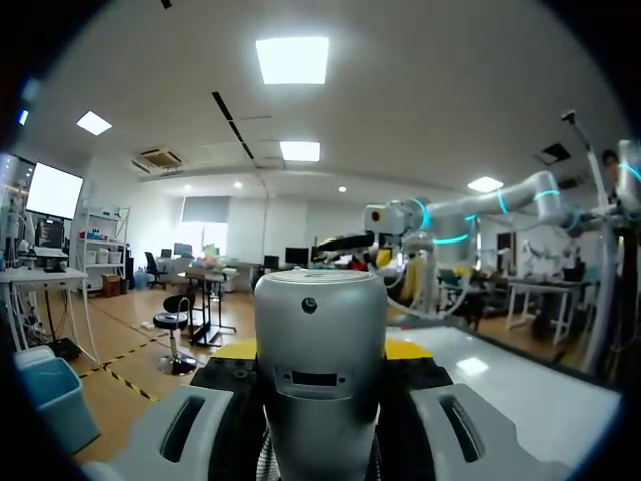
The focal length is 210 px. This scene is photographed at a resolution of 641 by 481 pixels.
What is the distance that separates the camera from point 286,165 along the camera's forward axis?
3694 mm

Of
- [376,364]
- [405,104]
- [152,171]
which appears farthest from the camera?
[152,171]

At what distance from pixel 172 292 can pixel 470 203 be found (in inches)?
193.61

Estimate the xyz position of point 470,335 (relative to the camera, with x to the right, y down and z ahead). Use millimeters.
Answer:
(450, 271, 506)

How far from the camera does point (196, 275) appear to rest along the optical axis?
1.723 m

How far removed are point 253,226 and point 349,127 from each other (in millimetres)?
3083

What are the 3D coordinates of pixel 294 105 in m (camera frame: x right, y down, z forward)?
(-0.344, -1.607, 1.994)

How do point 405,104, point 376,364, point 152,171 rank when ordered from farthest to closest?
point 152,171
point 405,104
point 376,364

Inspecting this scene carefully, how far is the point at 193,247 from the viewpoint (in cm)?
433.9

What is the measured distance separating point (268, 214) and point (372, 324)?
15.806 feet

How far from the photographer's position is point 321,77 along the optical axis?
1503 millimetres

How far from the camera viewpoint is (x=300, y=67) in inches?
53.30

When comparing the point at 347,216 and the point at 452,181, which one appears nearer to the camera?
the point at 452,181

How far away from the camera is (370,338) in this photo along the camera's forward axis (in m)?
0.070

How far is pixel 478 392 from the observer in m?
0.223

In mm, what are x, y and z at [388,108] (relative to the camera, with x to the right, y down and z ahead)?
(703, -1564, 1939)

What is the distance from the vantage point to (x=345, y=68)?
1.402 m

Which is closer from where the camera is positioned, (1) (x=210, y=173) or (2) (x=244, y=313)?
(2) (x=244, y=313)

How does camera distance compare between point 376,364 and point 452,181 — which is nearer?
point 376,364

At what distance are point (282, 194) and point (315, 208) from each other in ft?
2.736

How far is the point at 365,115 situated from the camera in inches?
83.95

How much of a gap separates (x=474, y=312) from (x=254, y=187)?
4612 mm

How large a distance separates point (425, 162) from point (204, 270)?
138.85 inches
